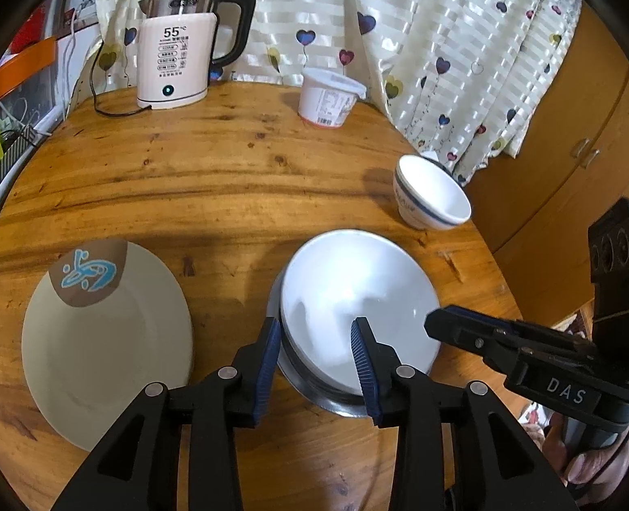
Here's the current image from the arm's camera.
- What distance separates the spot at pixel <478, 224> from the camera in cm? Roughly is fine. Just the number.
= 92
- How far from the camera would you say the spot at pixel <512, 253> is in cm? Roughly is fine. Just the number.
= 78
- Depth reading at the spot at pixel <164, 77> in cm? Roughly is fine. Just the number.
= 28
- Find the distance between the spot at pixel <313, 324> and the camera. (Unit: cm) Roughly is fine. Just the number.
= 14
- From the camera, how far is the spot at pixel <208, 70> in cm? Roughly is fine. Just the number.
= 34
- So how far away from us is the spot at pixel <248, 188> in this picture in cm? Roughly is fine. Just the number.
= 26
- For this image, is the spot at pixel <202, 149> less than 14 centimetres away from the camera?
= No.
